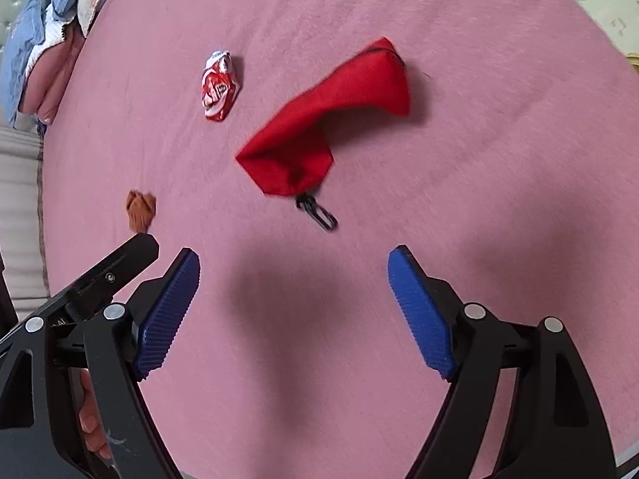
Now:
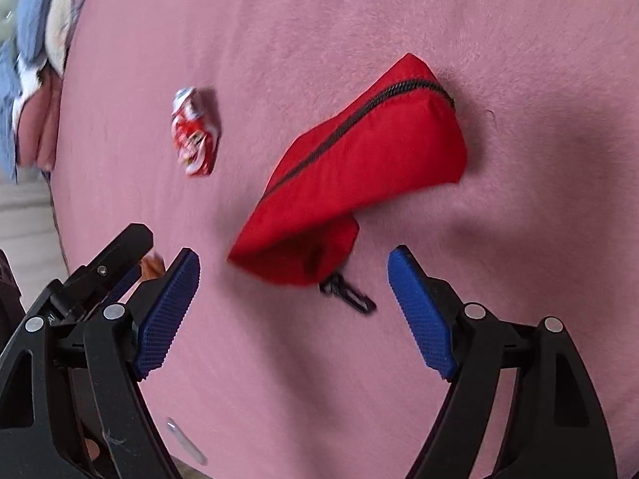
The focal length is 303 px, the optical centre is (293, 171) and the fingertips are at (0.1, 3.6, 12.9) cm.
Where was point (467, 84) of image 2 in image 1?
[422, 69]
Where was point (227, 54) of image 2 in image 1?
[259, 33]
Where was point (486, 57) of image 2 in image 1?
[438, 54]
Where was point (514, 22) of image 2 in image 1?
[462, 34]
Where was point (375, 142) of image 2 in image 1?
[351, 76]
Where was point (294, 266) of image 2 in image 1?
[279, 176]
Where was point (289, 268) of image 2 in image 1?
[275, 177]
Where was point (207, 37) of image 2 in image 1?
[246, 18]
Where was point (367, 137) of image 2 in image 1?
[347, 73]
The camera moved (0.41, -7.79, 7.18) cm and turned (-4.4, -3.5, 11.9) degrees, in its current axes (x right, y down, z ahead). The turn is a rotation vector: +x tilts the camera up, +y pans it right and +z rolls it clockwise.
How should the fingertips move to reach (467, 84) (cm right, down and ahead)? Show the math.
Match in image 1: (422, 69)
Lens distortion: too large to triangulate
Depth ≈ 14.6 cm
Right of the camera ≈ 9.8 cm
Down from the camera ≈ -4.9 cm
Offset = (right, down, depth) − fingertips = (9.8, -4.9, 14.6) − (0.1, 3.6, 12.9) = (9.7, -8.5, 1.7) cm
Is that point where the fingertips would close? no
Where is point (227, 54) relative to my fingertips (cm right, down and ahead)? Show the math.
Match in image 1: (259, 33)
Lens distortion: too large to triangulate
Depth ≈ 26.8 cm
Right of the camera ≈ -6.3 cm
Down from the camera ≈ -11.1 cm
Offset = (right, down, depth) − fingertips = (-6.3, -11.1, 26.8) − (0.1, 3.6, 12.9) = (-6.4, -14.7, 13.9) cm
Is that point where the fingertips would close? no
